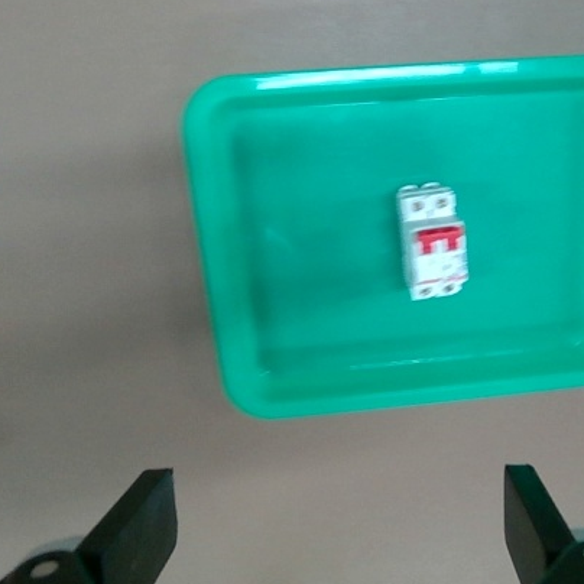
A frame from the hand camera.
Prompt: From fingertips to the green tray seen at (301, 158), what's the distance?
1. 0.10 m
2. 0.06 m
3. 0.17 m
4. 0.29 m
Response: 4

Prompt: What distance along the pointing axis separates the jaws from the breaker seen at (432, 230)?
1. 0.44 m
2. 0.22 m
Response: 2

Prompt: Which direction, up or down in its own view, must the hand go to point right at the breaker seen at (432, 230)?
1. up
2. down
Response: 1

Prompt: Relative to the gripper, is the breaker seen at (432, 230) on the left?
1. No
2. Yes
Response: 1

